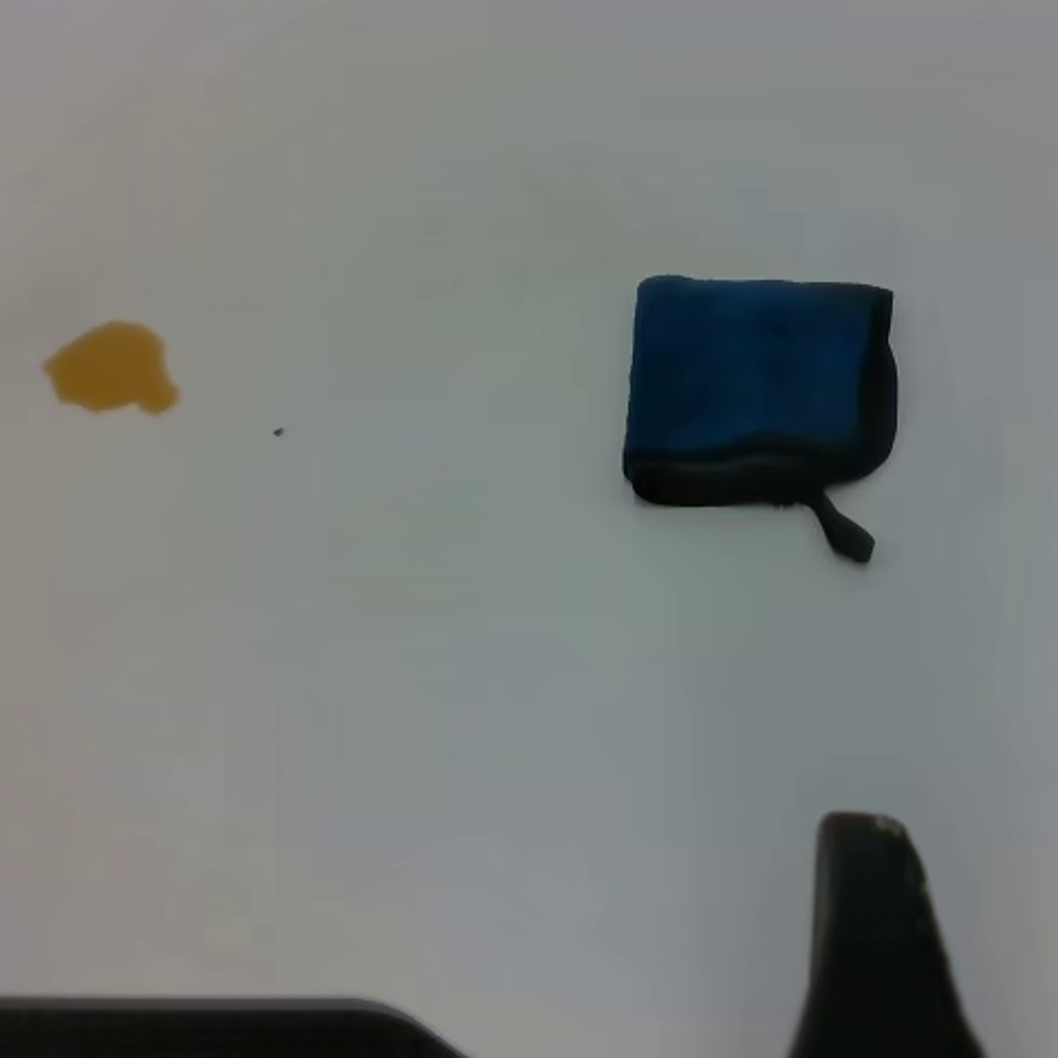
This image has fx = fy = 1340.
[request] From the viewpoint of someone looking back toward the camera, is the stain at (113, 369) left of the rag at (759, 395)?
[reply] no
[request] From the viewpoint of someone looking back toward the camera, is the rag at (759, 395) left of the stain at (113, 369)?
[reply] yes
